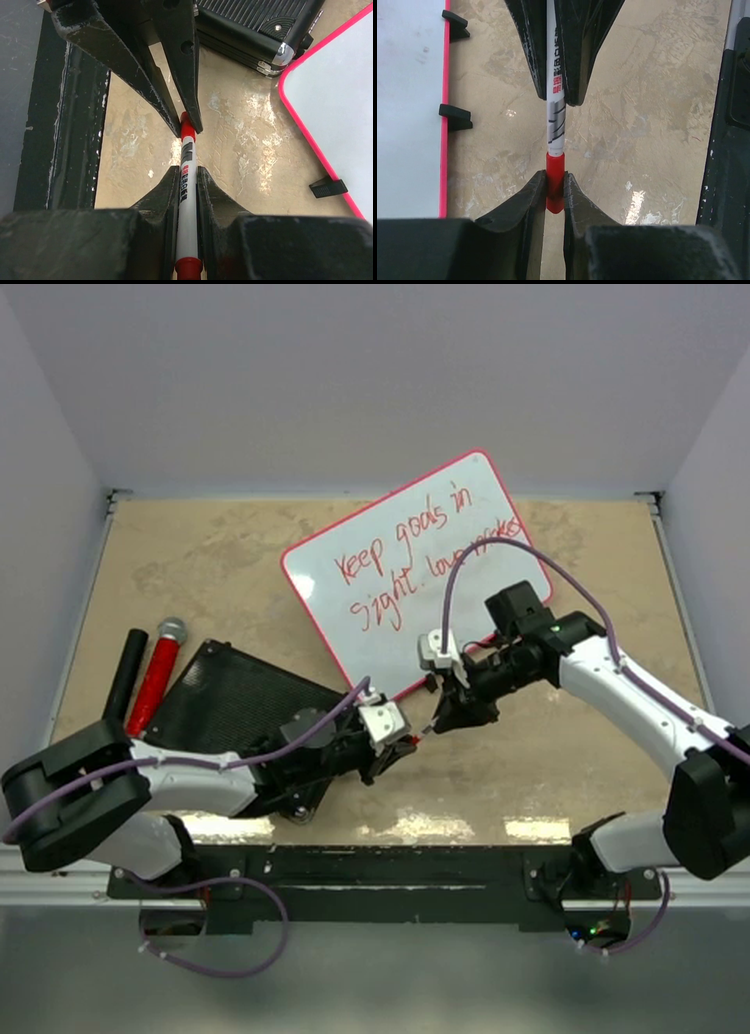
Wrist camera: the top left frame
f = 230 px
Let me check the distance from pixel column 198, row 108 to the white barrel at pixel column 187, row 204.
8.4 centimeters
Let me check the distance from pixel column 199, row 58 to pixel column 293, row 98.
12.3 centimeters
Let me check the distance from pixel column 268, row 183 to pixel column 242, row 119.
7.9 centimeters
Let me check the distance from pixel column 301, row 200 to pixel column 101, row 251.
26.4 centimeters
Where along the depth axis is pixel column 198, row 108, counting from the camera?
17.1 centimeters
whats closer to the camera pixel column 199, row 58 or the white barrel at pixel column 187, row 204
the white barrel at pixel column 187, row 204
